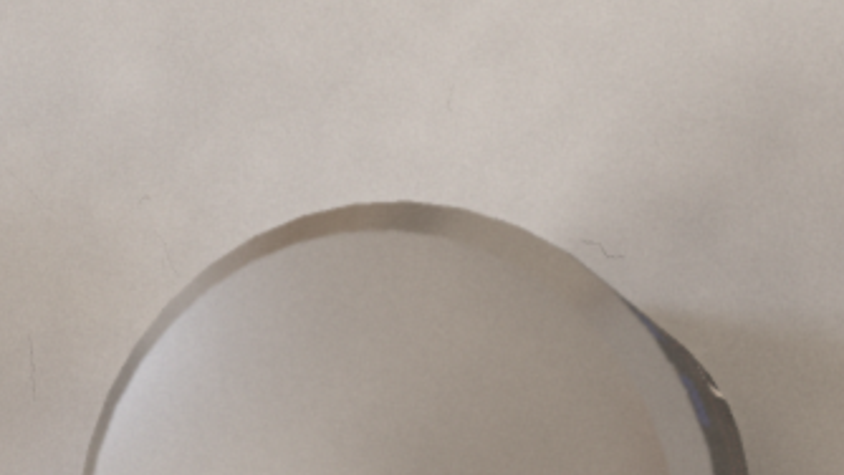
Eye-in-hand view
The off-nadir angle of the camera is 20 deg.
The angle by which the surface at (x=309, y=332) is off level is 0 deg.
